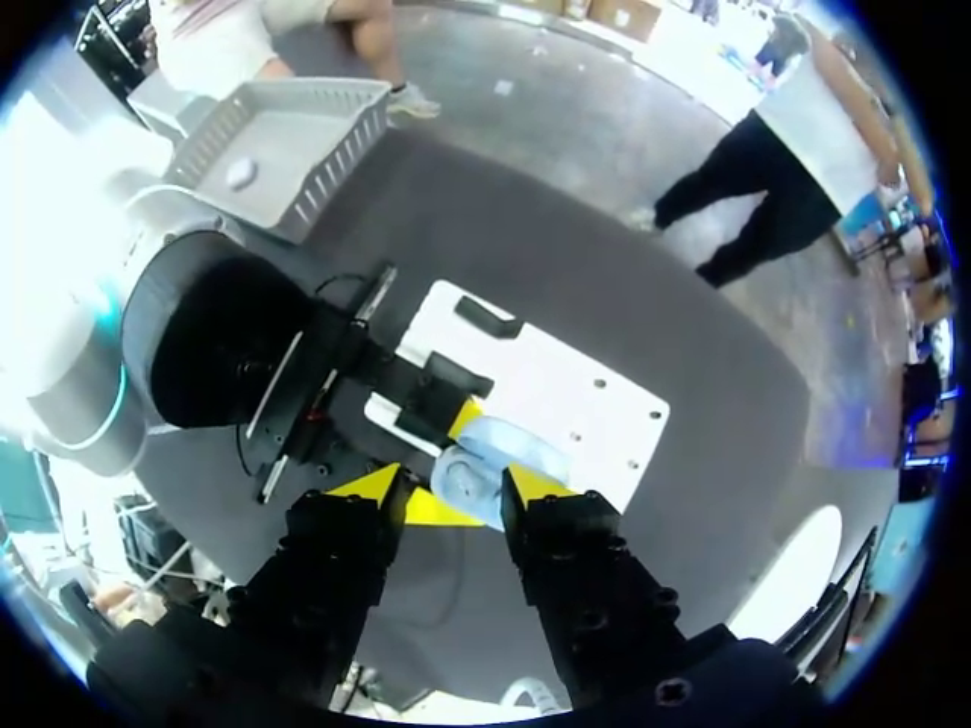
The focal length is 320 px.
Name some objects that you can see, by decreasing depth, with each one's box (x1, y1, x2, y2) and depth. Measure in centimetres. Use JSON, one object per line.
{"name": "gray plastic basket", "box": [165, 79, 390, 244], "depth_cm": 35.9}
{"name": "white oval object", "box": [226, 158, 258, 191], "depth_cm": 33.1}
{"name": "white plastic board", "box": [364, 281, 671, 513], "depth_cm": 30.2}

